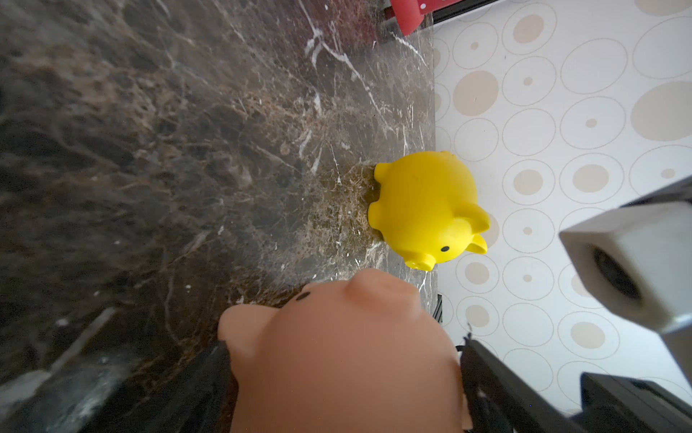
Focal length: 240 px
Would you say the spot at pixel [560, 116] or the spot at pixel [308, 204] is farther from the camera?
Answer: In terms of distance to the camera, between the spot at pixel [560, 116] and the spot at pixel [308, 204] the larger belongs to the spot at pixel [560, 116].
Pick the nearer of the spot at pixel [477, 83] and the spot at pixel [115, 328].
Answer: Comparing the spot at pixel [477, 83] and the spot at pixel [115, 328], the smaller distance from the camera belongs to the spot at pixel [115, 328].
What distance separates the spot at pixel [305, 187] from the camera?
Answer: From the lens, the spot at pixel [305, 187] is about 0.170 m away.
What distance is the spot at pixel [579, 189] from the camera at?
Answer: From the viewpoint of this photo, the spot at pixel [579, 189] is 0.554 m away.
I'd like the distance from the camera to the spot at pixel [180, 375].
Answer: The z-distance from the camera to the spot at pixel [180, 375] is 0.074 m.
